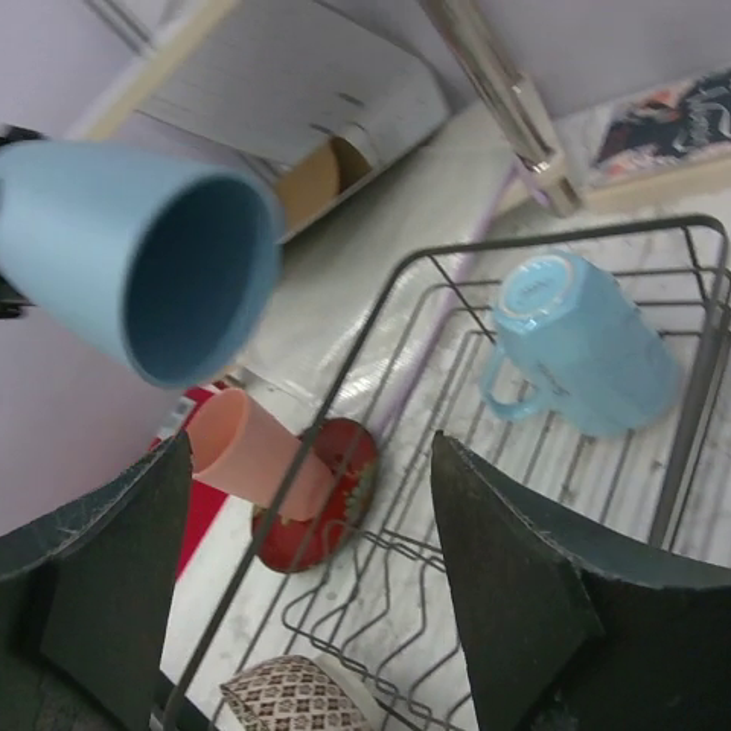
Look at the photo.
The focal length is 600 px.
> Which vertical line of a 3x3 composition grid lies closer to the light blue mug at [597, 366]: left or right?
Right
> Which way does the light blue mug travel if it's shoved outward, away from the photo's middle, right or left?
Right
